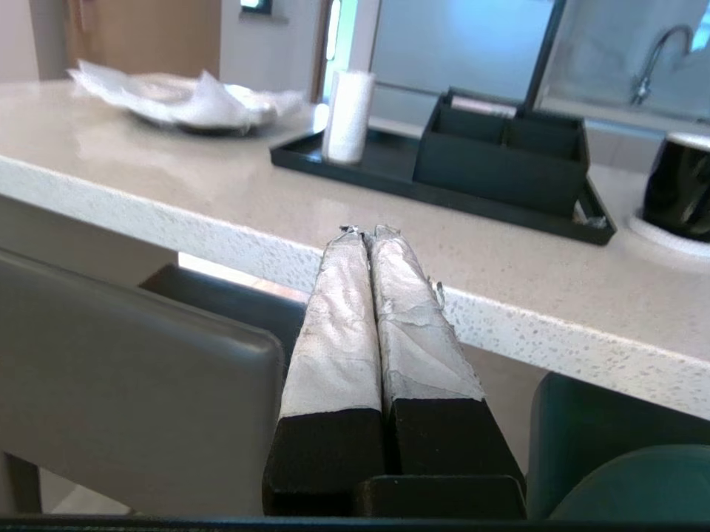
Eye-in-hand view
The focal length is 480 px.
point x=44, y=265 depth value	386 mm
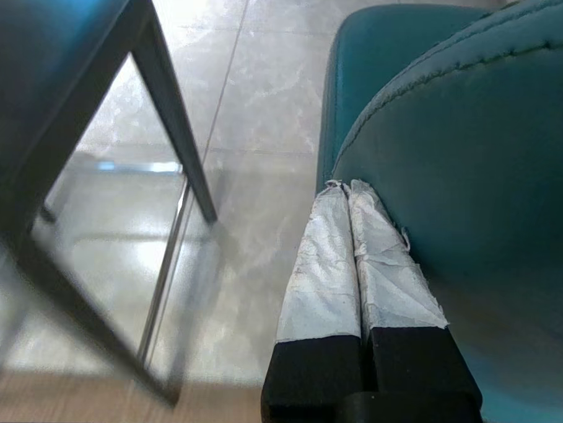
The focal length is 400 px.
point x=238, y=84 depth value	1328 mm
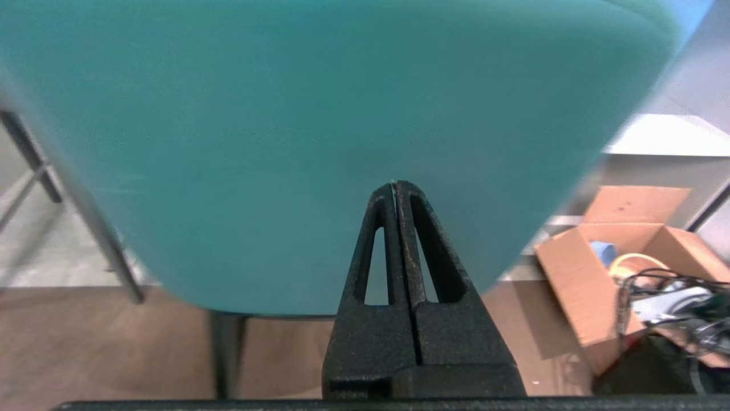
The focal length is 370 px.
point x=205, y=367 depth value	830 mm
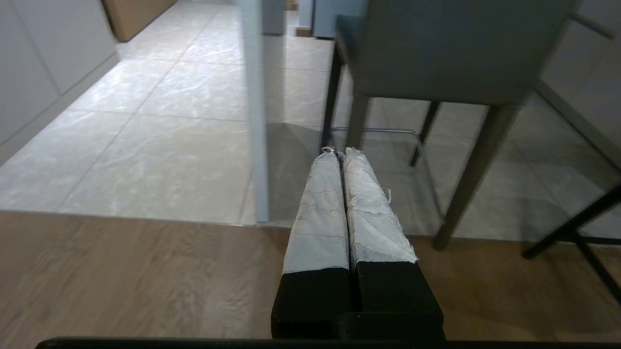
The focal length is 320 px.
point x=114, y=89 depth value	1645 mm
